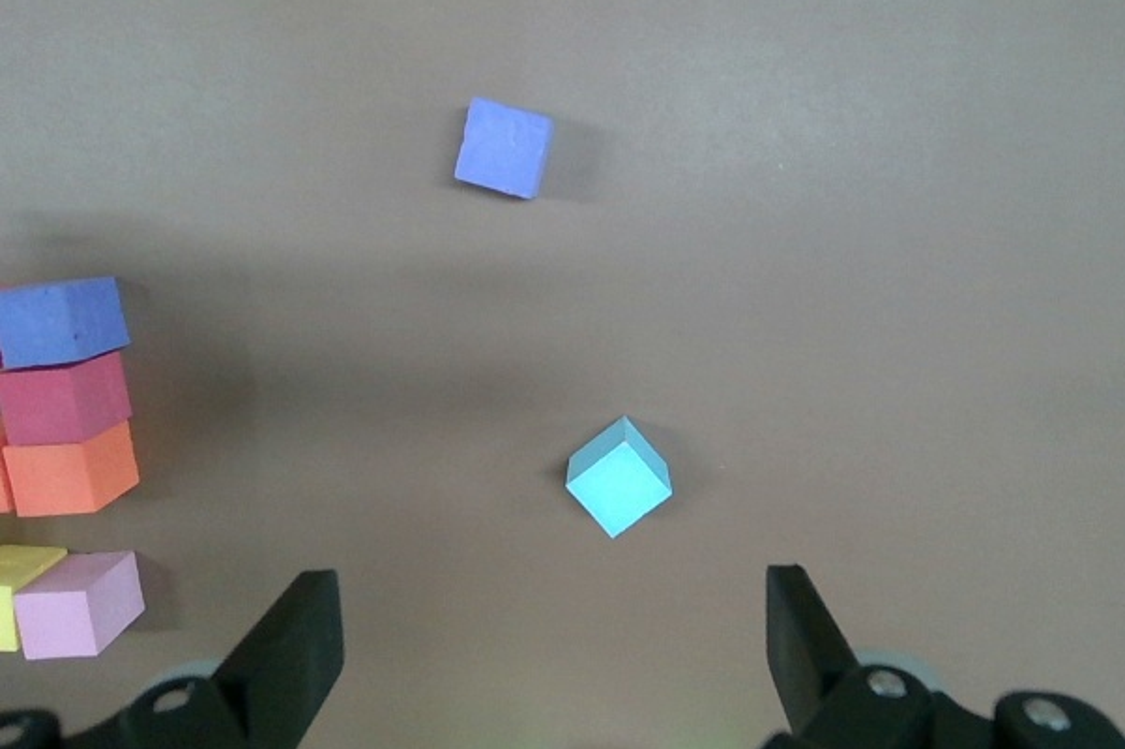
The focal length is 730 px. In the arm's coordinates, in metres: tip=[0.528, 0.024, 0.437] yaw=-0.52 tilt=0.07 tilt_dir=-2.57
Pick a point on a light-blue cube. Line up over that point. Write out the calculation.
Light-blue cube: at (618, 476)
Going straight down, the gripper lands at: (602, 287)
Error right in the image ≈ 0.013 m
Error up in the image ≈ -0.141 m
Image right, in the arm's axes = (cos(yaw), sin(yaw)) = (cos(-0.52), sin(-0.52)) = (0.868, -0.497)
Image up, in the arm's axes = (-sin(yaw), cos(yaw)) = (0.497, 0.868)
Move = error right × image right + error up × image up = 0.013 × (0.868, -0.497) + (-0.141) × (0.497, 0.868) = (-0.059, -0.129) m
Target = tip + move = (0.528, 0.024) + (-0.059, -0.129) = (0.469, -0.105) m
Length of the move = √((-0.059)² + (-0.129)²) = 0.142 m
Lined up before moving (within 0.02 m)? 0.142 ≥ 0.02, so no
